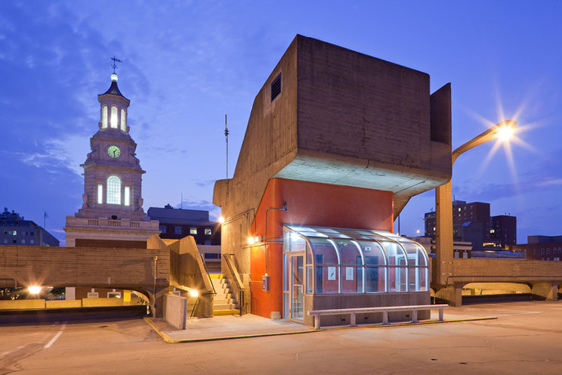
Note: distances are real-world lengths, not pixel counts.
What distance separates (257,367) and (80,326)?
11.0 m

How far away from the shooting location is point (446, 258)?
25734 millimetres

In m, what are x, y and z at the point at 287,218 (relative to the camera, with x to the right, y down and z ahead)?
(0.30, 1.43, 19.73)

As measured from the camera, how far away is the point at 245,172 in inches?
952

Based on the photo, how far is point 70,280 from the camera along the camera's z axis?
60.2 ft

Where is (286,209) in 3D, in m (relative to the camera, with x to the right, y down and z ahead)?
(0.26, 1.00, 19.62)

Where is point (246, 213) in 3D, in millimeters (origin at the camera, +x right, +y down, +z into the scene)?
(-1869, 1417, 22938)

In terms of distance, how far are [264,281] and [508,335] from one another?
998 centimetres

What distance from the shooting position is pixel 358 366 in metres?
10.1

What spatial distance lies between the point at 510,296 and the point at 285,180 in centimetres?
2223

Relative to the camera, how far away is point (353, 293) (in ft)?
57.5

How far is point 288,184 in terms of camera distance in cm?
2000

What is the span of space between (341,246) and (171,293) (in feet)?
26.0

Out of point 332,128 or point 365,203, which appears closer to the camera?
point 332,128

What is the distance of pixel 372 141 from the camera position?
63.5 feet

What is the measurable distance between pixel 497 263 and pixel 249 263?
17.8 m

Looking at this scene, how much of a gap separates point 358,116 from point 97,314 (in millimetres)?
15442

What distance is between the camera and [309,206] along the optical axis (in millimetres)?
20375

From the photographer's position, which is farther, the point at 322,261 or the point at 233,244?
the point at 233,244

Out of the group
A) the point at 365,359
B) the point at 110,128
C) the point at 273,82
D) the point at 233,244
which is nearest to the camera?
the point at 365,359

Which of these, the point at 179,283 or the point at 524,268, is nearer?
the point at 179,283

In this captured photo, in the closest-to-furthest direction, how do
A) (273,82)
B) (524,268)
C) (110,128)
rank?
(273,82) → (524,268) → (110,128)

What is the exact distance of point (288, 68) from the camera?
18.6 m
